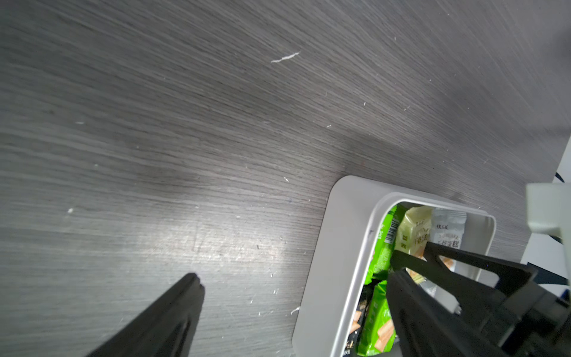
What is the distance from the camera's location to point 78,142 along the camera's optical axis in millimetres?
108

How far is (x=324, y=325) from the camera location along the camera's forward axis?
0.542ft

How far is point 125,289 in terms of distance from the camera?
131 millimetres

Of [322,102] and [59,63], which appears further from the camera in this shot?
[322,102]

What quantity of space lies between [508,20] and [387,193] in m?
0.312

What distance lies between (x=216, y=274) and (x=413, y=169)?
0.230m

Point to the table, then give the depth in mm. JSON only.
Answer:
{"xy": [185, 124], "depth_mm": 127}

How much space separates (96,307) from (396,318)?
0.173m

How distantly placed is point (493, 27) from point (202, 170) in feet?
1.214

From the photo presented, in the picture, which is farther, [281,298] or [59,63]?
[281,298]

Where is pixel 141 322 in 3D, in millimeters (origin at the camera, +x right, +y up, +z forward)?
(-51, -48, 69)

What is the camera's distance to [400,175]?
22.5 cm

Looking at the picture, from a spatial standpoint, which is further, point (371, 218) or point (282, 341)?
point (282, 341)

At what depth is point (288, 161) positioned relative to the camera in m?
0.162

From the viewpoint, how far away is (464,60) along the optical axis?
234 mm

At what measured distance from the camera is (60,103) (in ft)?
0.334

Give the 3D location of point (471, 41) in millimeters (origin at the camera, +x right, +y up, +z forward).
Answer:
(215, 145, 232)
